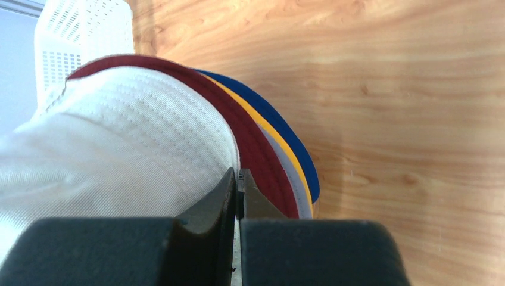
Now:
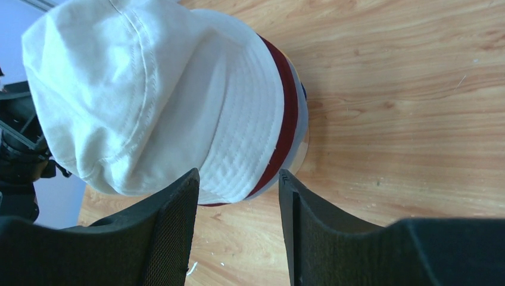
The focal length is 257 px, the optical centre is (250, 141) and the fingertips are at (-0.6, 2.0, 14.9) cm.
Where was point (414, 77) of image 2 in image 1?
[447, 146]
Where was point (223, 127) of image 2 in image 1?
out of view
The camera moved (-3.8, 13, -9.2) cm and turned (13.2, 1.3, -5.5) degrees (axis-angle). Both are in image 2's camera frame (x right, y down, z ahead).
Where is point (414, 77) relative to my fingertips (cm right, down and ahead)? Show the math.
In image 1: (447, 146)
Lens distortion: small
With the camera's turn undone = (447, 146) rotated by (-13.2, -1.3, 5.5) degrees = (441, 225)
Disparity in y = 225 - 77 = 148 px
Pixels from centre = 225 - 141 = 84 px
Depth = (focal length * move down - pixels from centre * move ahead) / disparity = (257 * 13 - 84 * (-9.2)) / 148 = (3341 - (-772.8)) / 148 = 4113.8 / 148 = 27.8 cm
Right of the camera: about 18.0 cm
Down from the camera: about -7.0 cm
From the fingertips = (right, down, depth) - fingertips = (18.0, -7.0, 27.8) - (-0.6, 2.0, 14.9) = (18.6, -9.0, 12.9) cm
Between the fingers? no
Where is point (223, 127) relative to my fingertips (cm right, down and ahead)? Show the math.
In image 1: out of view, so can't triangulate
Depth by eye: about 19.0 cm
Right of the camera = (x - centre x) * depth / focal length = (223 - 250) * 19.0 / 257 = -2.0 cm
Down from the camera = (y - centre y) * depth / focal length = (127 - 141) * 19.0 / 257 = -1.0 cm
From the fingertips = (right, down, depth) - fingertips = (-2.0, -1.0, 19.0) - (-0.6, 2.0, 14.9) = (-1.4, -3.0, 4.1) cm
Between the fingers? no
